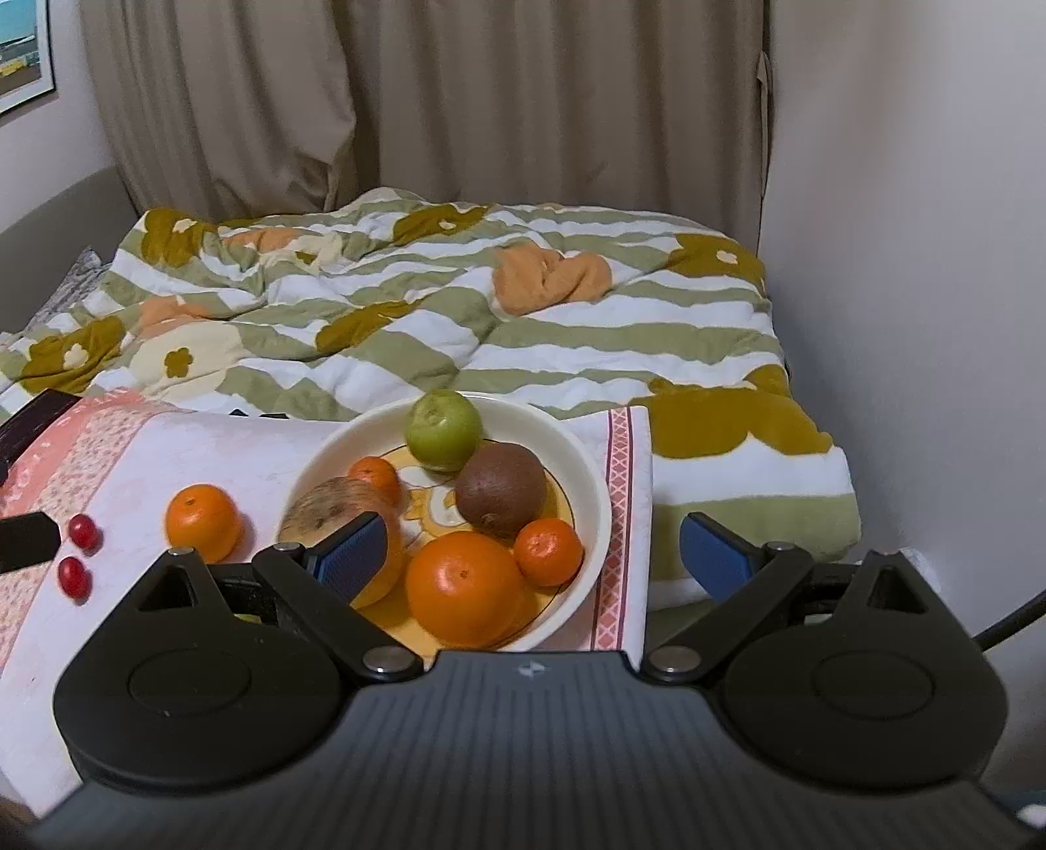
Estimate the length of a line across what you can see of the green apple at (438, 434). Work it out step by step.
Physical size ≈ 5.1 cm
Endpoints: (419, 462), (465, 397)
Size in the image = sqrt((465 - 419)^2 + (462 - 397)^2) = 80 px
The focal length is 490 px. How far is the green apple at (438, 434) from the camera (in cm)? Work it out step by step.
Depth = focal length * physical size / size in the image = 490 * 5.1 / 80 = 31.2 cm
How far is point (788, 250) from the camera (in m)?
0.960
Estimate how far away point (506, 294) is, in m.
0.816
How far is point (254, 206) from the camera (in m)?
1.264
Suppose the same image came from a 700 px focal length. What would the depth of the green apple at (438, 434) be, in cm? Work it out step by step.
Depth = focal length * physical size / size in the image = 700 * 5.1 / 80 = 44.6 cm
